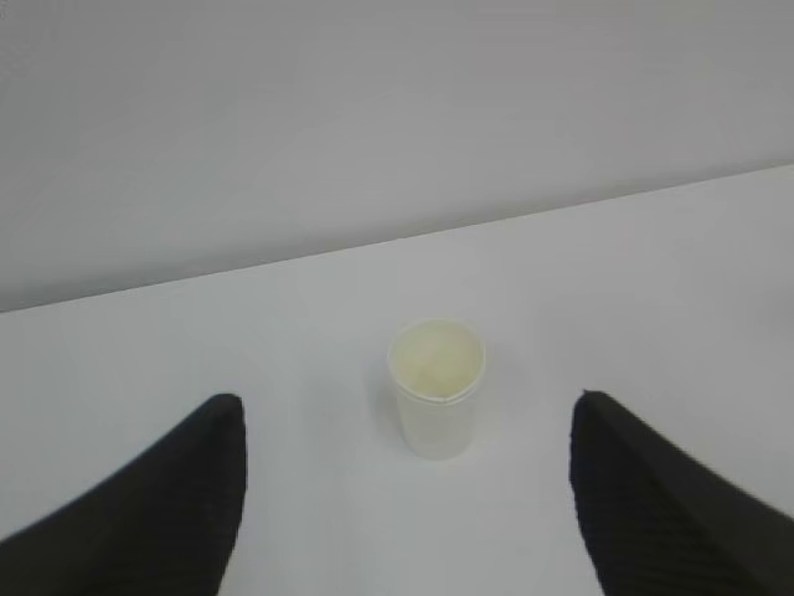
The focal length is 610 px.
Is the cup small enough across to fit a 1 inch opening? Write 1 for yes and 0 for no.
0
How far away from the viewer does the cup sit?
~18.2 inches
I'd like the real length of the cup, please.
~4.0 inches
